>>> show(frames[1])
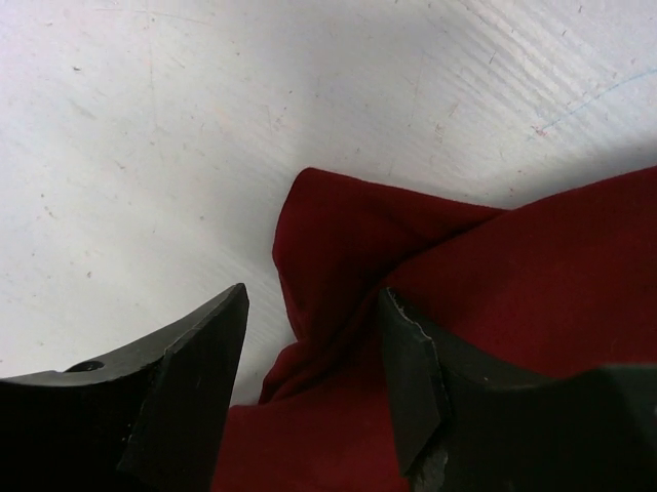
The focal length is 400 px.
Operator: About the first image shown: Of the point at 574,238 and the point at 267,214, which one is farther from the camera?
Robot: point at 267,214
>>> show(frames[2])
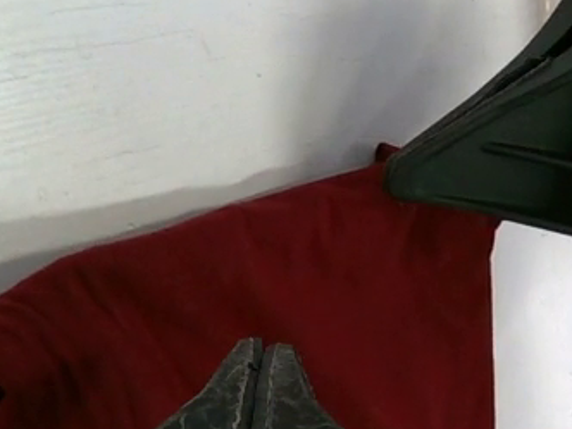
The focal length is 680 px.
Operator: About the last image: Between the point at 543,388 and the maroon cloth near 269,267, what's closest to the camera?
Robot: maroon cloth near 269,267
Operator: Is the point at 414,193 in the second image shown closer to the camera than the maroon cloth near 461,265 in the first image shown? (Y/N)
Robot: N.
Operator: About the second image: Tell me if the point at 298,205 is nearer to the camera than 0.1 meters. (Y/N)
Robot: N.
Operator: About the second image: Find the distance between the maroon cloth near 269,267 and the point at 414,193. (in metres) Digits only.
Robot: 0.061
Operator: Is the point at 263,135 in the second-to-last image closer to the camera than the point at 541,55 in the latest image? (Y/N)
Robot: Y.
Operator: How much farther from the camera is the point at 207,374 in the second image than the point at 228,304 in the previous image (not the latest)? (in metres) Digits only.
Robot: 0.078
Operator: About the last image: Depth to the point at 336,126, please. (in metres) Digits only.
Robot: 0.287
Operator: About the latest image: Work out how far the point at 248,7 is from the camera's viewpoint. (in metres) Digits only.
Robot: 0.246
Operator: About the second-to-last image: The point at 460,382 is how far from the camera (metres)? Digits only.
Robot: 0.067
